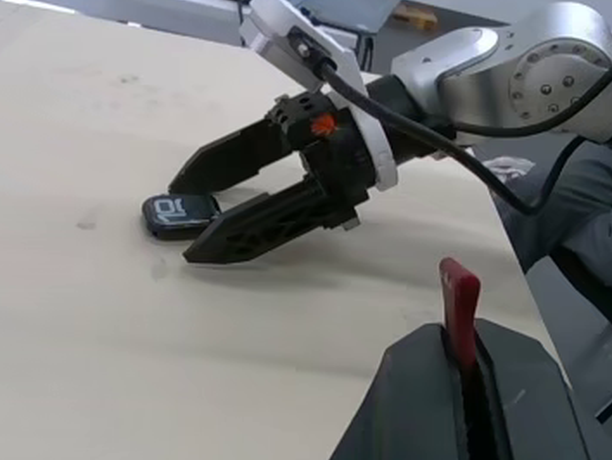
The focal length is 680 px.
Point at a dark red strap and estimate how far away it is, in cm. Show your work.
Position in the image: (459, 282)
Opposite edges: (458, 264), (468, 369)
Size in pixels = √((468 − 458)² + (369 − 264)²) = 105 px
Actual size ≈ 1.3 cm
Depth = focal length × actual size ÷ size in pixels = 680 × 1.3 ÷ 105 = 8.4 cm
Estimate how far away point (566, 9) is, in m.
0.34
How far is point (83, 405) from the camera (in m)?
0.25
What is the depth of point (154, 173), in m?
0.41
